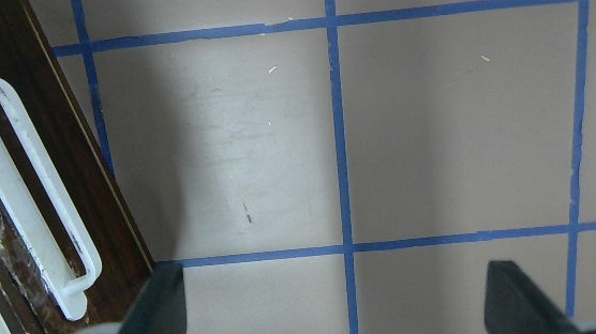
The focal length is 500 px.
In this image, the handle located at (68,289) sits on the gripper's left.
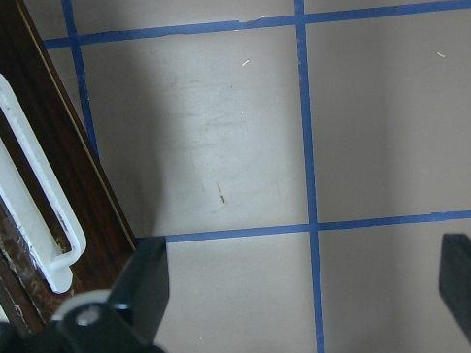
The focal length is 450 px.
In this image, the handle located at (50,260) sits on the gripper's left.
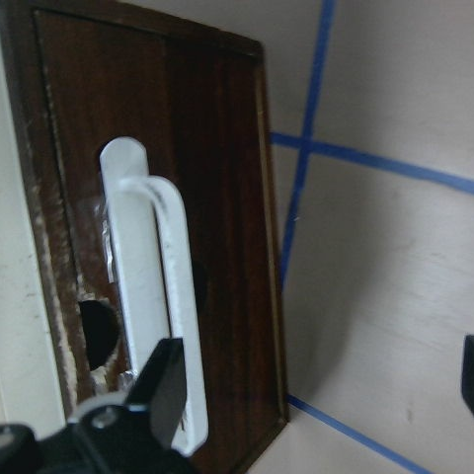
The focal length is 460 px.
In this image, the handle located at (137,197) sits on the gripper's left.
